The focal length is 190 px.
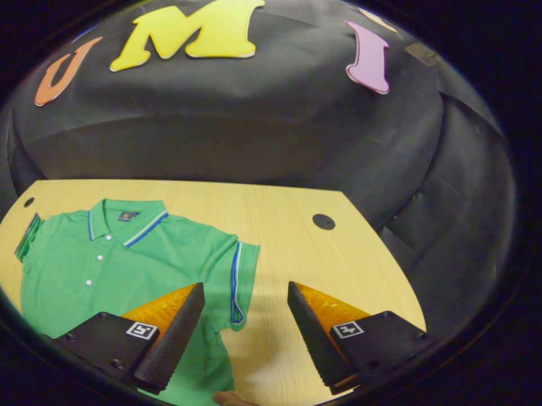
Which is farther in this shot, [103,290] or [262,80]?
[262,80]

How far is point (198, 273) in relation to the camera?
218mm

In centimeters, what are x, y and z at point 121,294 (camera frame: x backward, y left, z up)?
(-14.0, 18.1, -13.1)

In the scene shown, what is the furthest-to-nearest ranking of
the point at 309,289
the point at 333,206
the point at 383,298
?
1. the point at 333,206
2. the point at 383,298
3. the point at 309,289

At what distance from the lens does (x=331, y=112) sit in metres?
0.380

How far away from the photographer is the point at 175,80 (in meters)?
0.256

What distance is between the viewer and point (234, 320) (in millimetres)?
169

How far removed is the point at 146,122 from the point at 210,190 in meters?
0.245

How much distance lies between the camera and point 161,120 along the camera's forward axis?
0.307 m

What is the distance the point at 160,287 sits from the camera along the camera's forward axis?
17.4cm

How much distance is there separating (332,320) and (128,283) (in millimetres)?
236

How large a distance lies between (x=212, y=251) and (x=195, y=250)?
28 mm

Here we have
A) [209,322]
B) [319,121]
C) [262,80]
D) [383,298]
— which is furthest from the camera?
[319,121]

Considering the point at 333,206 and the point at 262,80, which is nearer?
the point at 262,80

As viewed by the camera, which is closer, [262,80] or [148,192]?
[262,80]

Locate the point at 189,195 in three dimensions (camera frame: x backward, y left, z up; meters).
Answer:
(-0.372, 0.177, 0.019)

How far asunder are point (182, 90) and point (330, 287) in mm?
495

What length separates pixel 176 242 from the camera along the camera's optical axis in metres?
0.250

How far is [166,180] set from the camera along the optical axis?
40.5cm

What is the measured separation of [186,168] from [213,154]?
0.081 m

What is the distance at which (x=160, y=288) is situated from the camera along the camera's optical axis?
172 millimetres

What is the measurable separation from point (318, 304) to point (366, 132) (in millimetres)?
505

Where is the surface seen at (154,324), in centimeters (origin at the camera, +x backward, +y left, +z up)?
(-6.2, 6.0, -7.6)
